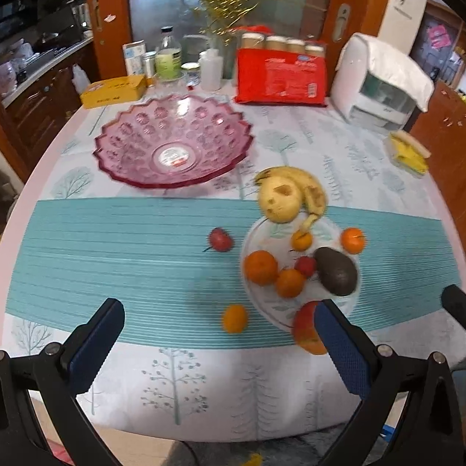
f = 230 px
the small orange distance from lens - 10 inches.
